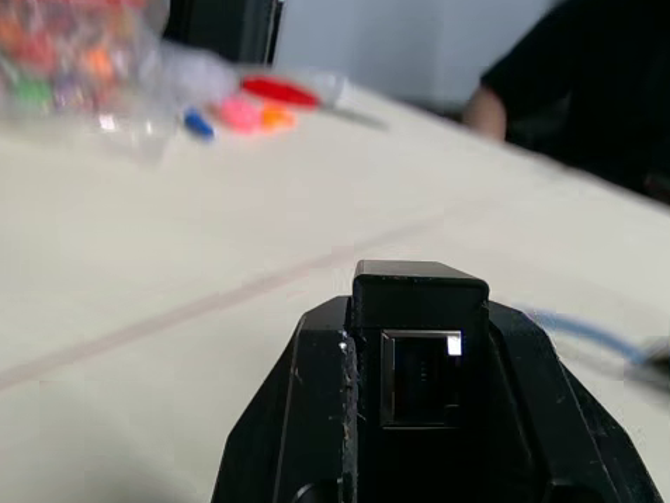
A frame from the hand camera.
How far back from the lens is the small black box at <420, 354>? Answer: 7.7 centimetres.
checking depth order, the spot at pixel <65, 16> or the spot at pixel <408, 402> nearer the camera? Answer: That's the spot at pixel <408, 402>.
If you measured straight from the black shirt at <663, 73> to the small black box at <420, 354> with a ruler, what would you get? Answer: approx 98.5 centimetres
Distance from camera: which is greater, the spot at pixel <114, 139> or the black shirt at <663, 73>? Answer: The black shirt at <663, 73> is more distant.
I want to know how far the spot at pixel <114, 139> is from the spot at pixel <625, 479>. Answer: I'd say 34.1 centimetres.
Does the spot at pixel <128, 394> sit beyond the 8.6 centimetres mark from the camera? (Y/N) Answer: Y
